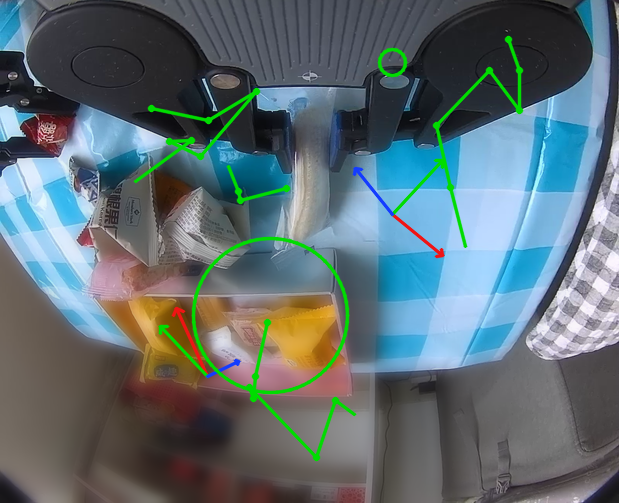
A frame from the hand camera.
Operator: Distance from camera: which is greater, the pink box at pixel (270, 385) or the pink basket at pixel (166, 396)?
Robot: The pink basket.
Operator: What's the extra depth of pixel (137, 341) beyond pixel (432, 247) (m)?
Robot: Approximately 0.081 metres.
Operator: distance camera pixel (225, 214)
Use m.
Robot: Approximately 0.186 metres.
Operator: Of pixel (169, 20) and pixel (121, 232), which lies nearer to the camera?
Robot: Pixel (169, 20).
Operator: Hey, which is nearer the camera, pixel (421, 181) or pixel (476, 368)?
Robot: Pixel (421, 181).
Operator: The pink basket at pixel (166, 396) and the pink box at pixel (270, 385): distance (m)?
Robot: Approximately 0.782 metres.
